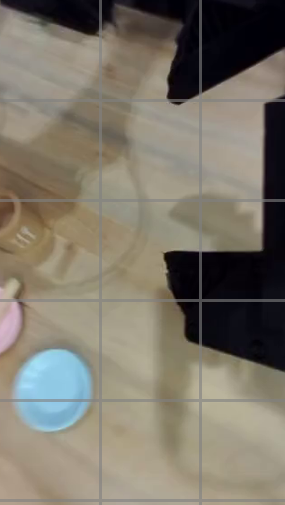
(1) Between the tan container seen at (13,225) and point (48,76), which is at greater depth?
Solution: point (48,76)
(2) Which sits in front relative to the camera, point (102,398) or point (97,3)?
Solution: point (102,398)
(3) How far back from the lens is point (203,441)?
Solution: approximately 318 mm
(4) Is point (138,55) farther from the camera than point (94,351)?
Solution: yes
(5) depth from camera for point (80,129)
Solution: approximately 447 mm
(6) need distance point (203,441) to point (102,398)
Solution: approximately 109 mm
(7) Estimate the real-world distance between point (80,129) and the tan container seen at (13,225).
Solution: approximately 176 mm
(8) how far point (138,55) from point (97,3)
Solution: approximately 98 mm
